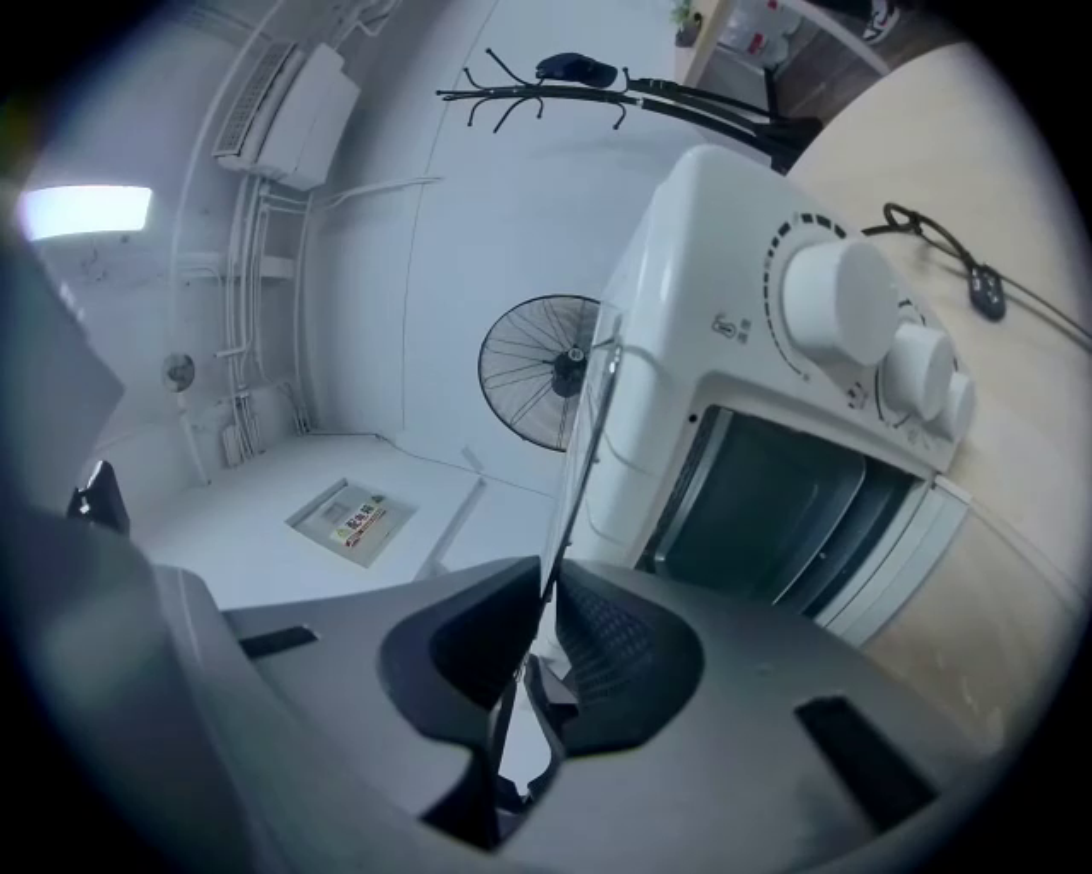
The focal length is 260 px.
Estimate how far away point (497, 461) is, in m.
1.686
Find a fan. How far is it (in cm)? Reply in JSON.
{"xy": [533, 359], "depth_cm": 106.2}
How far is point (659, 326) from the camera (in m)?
0.066
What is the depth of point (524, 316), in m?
0.976
